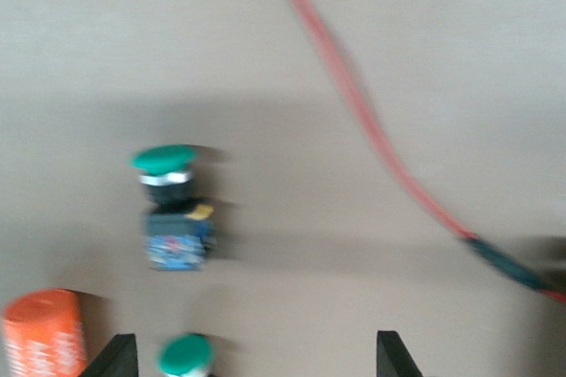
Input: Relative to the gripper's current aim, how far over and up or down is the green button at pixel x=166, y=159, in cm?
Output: Left 6.1 centimeters, up 7.2 centimeters.
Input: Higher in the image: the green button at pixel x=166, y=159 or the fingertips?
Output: The green button at pixel x=166, y=159.
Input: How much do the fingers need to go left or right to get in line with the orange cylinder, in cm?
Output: Left 16.0 centimeters.
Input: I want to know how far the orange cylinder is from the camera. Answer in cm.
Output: ~28.2 centimeters.
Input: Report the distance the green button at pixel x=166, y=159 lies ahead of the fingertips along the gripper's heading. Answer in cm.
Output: ~8.7 centimeters.
